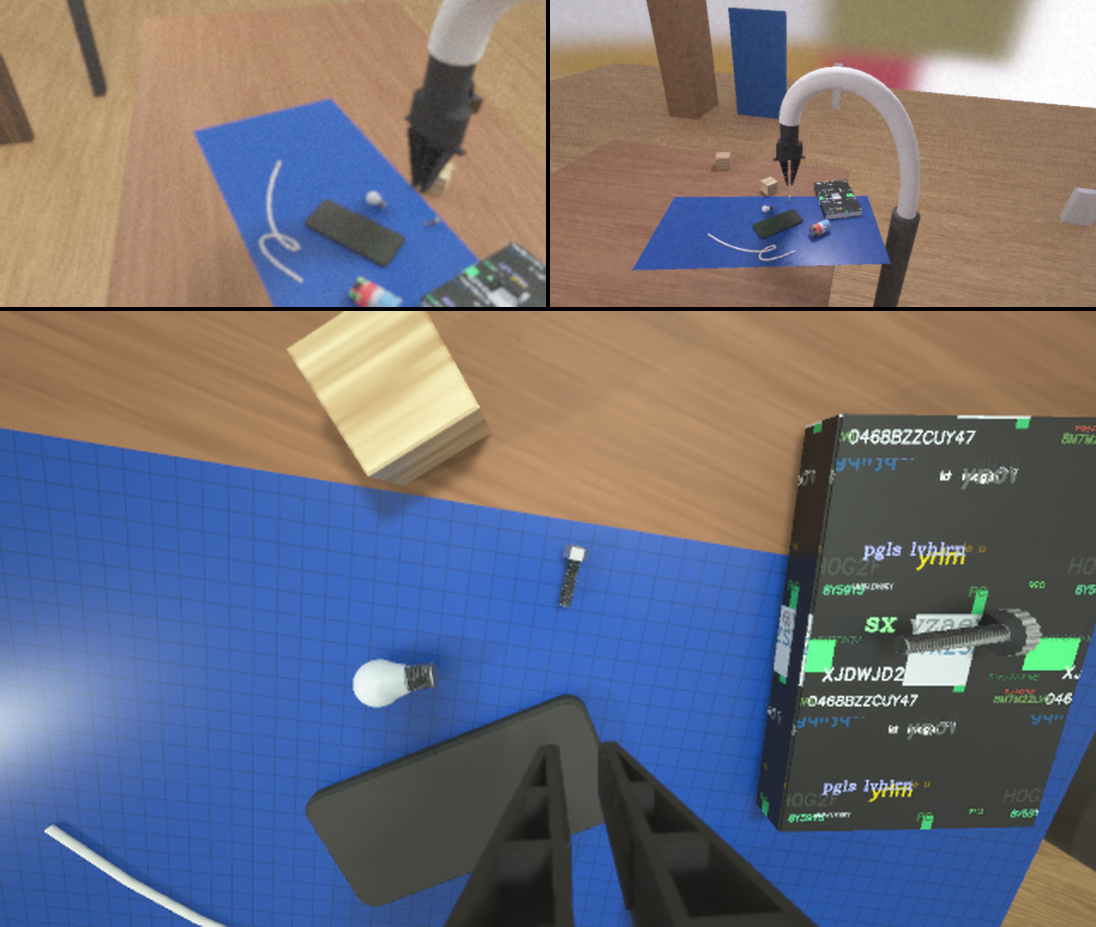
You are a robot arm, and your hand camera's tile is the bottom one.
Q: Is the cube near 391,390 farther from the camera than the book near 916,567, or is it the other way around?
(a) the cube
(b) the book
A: b
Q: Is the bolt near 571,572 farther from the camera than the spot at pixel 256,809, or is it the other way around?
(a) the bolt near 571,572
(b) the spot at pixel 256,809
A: b
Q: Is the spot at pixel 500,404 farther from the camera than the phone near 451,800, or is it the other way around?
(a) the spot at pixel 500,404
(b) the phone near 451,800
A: b
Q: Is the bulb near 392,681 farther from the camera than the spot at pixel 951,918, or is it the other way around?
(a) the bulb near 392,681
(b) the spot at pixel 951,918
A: b
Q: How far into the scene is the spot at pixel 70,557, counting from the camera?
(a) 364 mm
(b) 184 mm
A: b
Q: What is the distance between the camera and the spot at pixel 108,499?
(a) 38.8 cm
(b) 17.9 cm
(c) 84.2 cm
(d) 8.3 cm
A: b
